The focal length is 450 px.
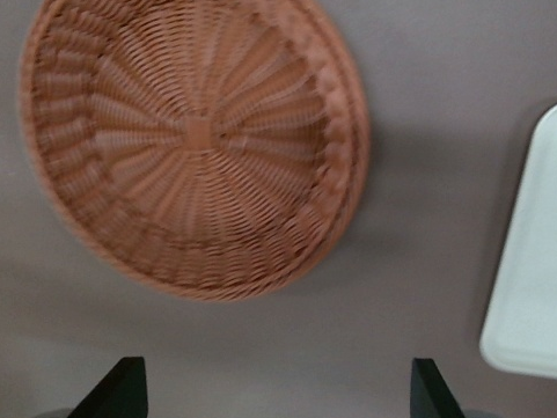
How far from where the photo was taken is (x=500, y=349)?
428mm

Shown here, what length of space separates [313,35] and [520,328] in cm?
33.4

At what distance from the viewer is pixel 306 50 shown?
1.159 ft

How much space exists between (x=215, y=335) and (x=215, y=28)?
31.3 cm

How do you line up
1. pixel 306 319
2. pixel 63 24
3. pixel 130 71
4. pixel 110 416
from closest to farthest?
1. pixel 110 416
2. pixel 63 24
3. pixel 130 71
4. pixel 306 319

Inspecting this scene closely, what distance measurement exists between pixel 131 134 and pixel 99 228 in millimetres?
92

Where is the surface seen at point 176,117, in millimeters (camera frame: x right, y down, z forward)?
(-90, -81, 411)

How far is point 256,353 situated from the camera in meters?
0.496

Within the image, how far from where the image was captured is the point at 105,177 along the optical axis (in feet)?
1.457

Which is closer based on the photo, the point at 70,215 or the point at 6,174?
the point at 70,215

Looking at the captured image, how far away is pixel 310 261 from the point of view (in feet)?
1.243

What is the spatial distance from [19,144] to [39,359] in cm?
27.0

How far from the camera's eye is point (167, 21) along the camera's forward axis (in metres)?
0.384

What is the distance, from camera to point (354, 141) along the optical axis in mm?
338

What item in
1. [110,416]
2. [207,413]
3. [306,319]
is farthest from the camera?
[207,413]

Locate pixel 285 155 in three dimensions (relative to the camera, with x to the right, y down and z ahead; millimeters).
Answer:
(7, -47, 399)

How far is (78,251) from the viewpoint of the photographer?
501 mm

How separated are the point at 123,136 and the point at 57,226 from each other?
14.1 cm

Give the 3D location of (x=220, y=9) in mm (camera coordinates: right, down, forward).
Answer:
(-46, -161, 371)

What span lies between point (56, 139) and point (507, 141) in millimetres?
392

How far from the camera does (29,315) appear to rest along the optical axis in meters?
0.547

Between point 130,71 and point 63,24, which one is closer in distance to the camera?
point 63,24

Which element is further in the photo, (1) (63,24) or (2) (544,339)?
(2) (544,339)
